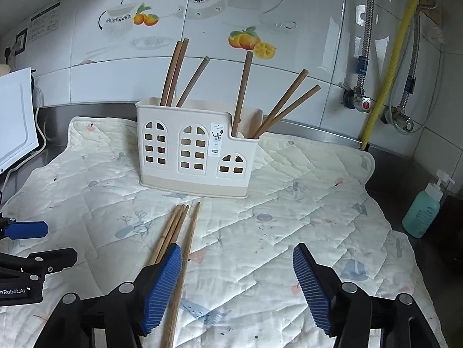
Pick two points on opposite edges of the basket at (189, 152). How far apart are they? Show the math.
Real size ≈ 15.9 cm
Edge pixels: (190, 194), (199, 100)
Size in the image = √((199 - 190)² + (194 - 100)²) = 94 px
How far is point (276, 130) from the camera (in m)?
0.427
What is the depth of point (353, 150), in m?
0.425
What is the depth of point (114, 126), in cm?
41.8
